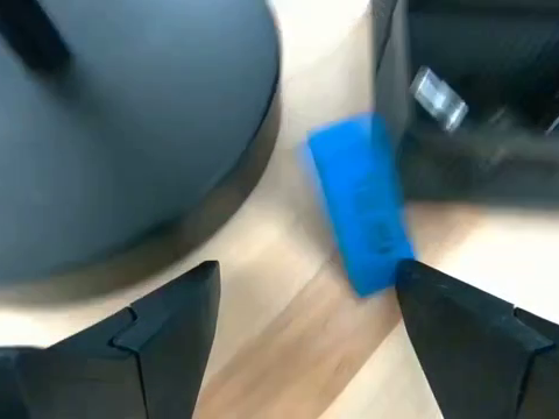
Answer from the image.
Prompt: Estimate how far the organizer seen at [507, 105] sits to the left or right of the gripper tips. Don't use digits.
Response: Right: six centimetres

Prompt: Which way and how far, horizontally and vertically, to line the fingers up with the tiny blue block seen at [360, 219]? Don't use digits.
Response: Right: one centimetre and up: two centimetres

Prompt: Determine if the end effector, advanced 5 centimetres along its pointing direction, would still be short of the organizer seen at [507, 105]. (yes/no)
Response: No

